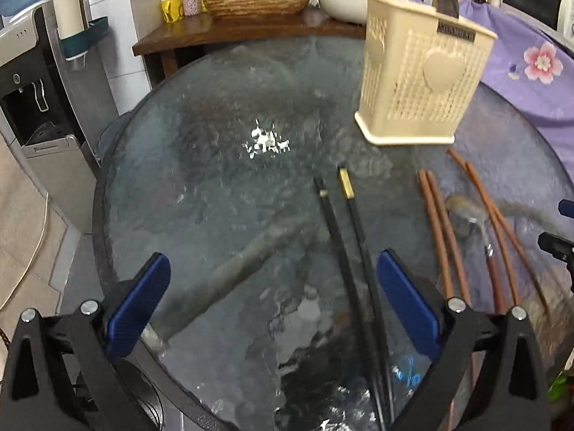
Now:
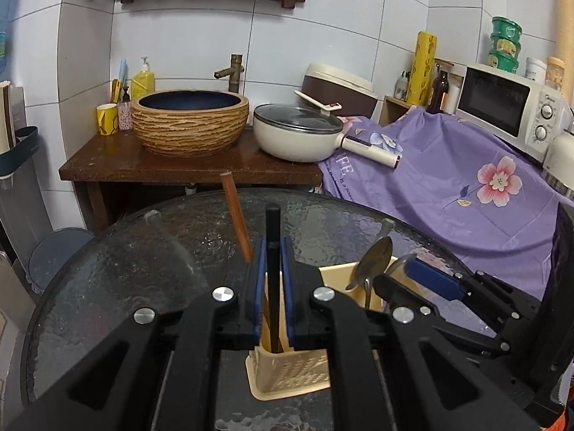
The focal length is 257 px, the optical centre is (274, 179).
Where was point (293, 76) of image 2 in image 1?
out of view
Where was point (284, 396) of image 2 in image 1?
[399, 142]
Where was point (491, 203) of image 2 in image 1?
[537, 80]
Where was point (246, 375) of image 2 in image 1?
[357, 127]
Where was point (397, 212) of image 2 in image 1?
hidden
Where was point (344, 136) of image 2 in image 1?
hidden
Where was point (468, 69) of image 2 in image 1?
out of view
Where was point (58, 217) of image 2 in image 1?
[126, 101]
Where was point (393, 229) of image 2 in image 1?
hidden
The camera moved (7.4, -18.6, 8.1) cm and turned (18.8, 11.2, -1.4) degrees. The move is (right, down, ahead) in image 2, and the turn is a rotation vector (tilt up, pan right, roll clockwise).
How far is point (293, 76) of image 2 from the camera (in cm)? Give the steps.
In image 1: out of view, so can't triangulate
Estimated depth ≈ 105.3 cm
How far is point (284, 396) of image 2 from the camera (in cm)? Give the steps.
In image 1: (399, 142)
Lens distortion: too large to triangulate
Estimated depth ≈ 20.9 cm
